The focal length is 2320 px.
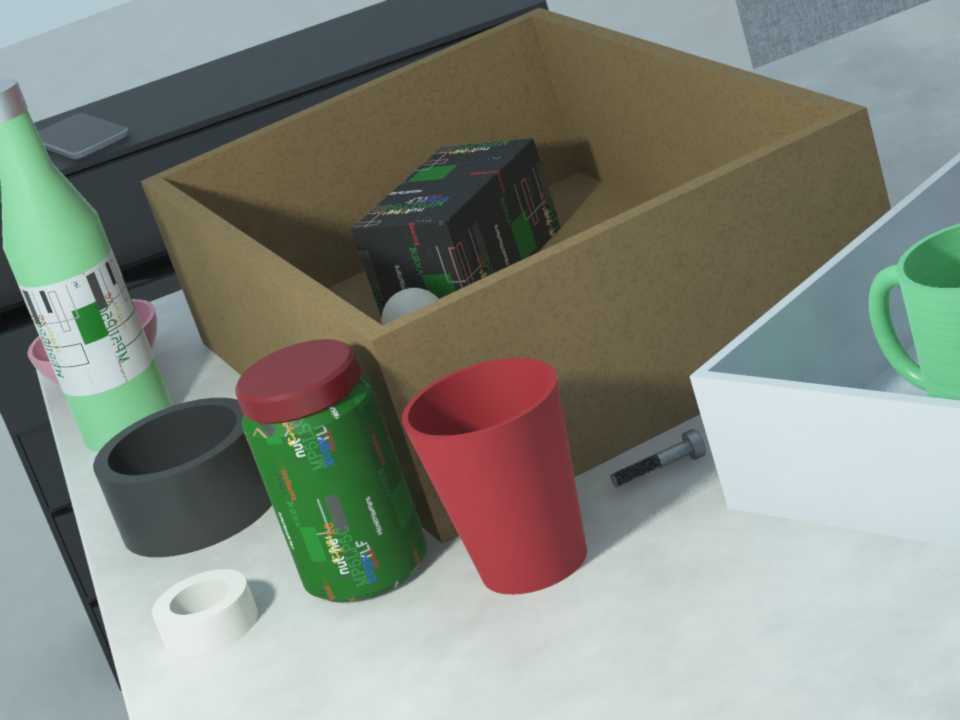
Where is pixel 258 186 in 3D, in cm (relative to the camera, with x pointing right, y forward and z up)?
(-14.5, 151.9, 11.4)

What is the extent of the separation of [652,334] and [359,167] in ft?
1.277

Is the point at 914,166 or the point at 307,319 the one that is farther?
the point at 914,166

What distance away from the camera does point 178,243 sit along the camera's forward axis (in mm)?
1473

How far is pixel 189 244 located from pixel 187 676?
1.224ft

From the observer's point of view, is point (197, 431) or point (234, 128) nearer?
point (197, 431)

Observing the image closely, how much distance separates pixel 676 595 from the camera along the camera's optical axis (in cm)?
108.3

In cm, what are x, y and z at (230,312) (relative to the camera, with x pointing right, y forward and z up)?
(-15.3, 142.1, 2.9)

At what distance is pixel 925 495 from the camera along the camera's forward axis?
1046 millimetres

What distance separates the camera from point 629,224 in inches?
46.90

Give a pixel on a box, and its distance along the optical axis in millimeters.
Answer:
(457, 220), 1425 millimeters

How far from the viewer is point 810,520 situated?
1.106 m

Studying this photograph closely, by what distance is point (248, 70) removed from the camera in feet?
8.422

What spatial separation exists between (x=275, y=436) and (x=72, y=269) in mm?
306

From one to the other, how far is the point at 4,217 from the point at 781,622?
57.9cm

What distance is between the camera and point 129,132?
97.58 inches

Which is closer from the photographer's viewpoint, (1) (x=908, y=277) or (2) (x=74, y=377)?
(1) (x=908, y=277)

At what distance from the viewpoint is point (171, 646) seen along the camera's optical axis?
117.3cm
